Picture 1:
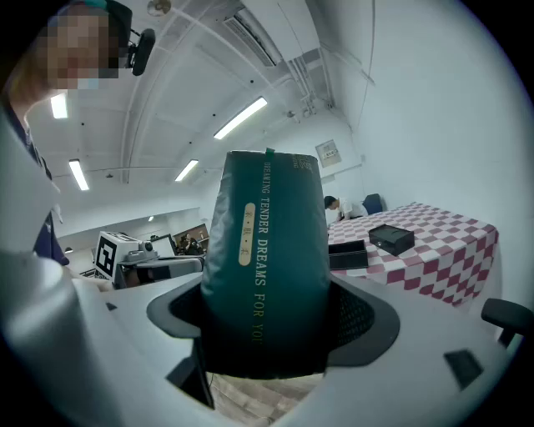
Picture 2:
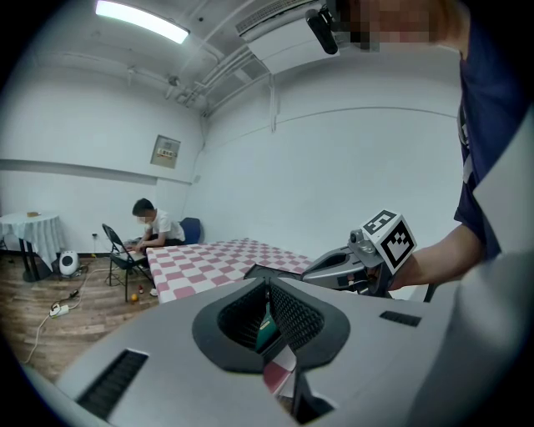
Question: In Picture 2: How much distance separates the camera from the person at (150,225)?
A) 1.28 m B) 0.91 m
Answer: A

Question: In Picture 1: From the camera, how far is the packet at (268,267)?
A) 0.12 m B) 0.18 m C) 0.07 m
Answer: C

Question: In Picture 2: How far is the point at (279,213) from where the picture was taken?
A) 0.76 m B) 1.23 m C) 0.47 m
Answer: B

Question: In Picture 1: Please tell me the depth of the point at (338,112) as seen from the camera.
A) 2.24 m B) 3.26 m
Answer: A

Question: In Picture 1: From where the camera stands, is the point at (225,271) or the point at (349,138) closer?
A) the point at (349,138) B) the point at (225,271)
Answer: B

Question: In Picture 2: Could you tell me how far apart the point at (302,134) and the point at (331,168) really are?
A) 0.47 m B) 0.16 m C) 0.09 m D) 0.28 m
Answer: A

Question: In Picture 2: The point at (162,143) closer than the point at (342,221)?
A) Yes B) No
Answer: B

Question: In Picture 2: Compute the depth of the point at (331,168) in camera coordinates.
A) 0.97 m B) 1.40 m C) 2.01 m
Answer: A

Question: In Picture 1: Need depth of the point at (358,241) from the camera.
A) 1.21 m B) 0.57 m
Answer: B

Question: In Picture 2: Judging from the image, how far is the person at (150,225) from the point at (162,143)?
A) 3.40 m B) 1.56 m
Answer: B

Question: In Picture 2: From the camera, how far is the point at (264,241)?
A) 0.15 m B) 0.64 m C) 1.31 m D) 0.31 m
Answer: C

